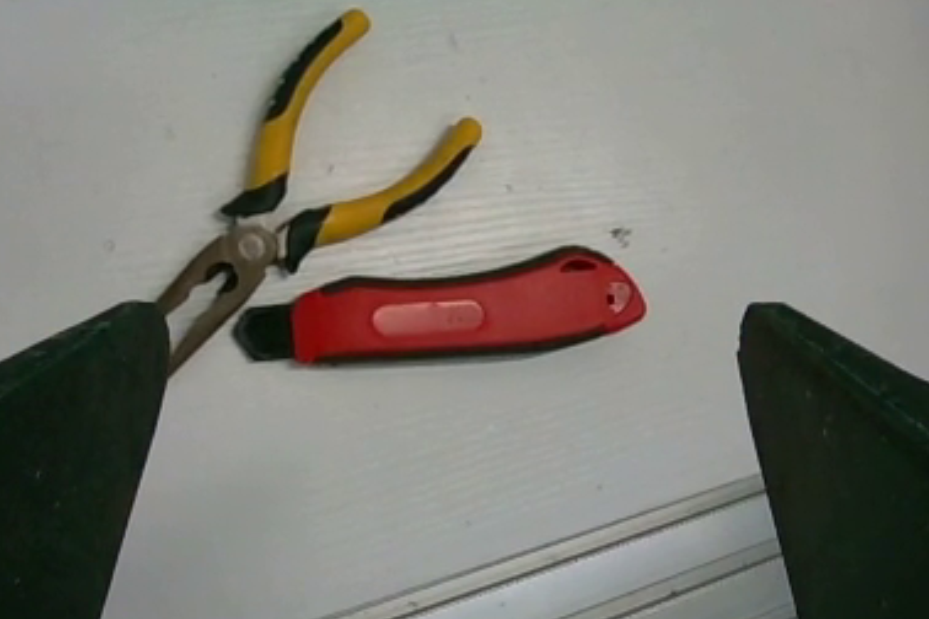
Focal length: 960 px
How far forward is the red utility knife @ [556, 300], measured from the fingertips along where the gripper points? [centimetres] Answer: roughly 13.0cm
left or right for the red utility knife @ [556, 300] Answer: right
